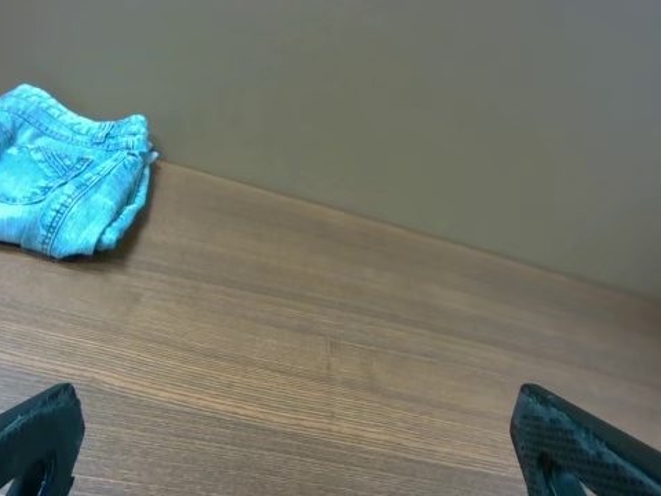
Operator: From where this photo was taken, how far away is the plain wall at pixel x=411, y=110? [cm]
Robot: It's roughly 55.6 centimetres from the lens.
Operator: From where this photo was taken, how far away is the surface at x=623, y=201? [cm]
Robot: It's roughly 63.6 centimetres from the lens.
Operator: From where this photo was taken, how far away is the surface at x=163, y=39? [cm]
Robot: It's roughly 50.0 centimetres from the lens.
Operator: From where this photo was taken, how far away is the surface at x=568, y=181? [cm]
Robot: It's roughly 61.6 centimetres from the lens.
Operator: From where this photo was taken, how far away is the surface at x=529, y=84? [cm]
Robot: It's roughly 54.6 centimetres from the lens.
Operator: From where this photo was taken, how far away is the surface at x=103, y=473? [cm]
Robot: It's roughly 23.1 centimetres from the lens.
